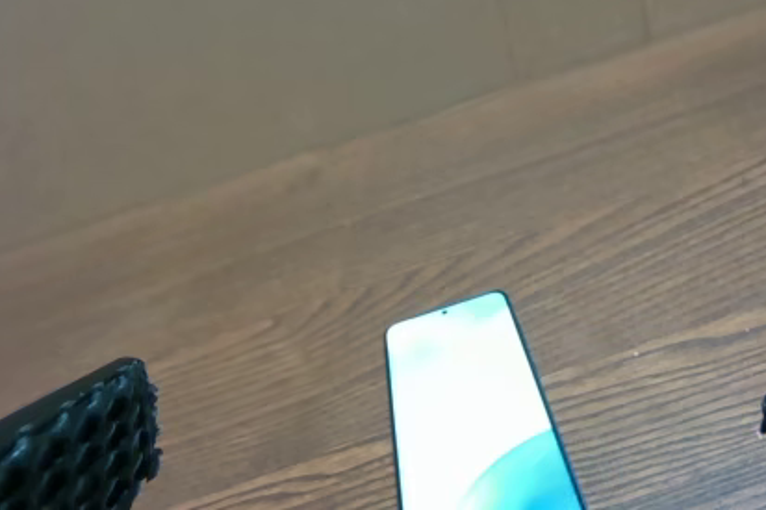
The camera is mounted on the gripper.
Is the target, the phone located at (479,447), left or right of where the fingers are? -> right
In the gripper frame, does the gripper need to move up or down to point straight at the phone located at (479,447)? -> down
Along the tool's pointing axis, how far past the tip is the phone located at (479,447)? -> ~121 millimeters
